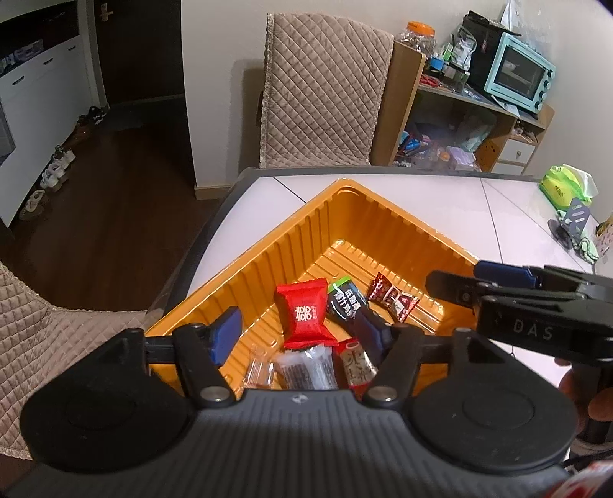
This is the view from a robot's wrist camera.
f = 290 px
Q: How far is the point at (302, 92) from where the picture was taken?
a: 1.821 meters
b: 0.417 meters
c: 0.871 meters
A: c: 0.871 meters
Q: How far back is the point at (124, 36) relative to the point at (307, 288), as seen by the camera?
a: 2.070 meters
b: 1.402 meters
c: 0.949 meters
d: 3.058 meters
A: b: 1.402 meters
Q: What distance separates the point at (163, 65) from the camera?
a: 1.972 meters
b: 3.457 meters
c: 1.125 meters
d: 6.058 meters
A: a: 1.972 meters
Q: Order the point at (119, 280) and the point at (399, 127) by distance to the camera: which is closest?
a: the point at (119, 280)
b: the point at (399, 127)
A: b: the point at (399, 127)
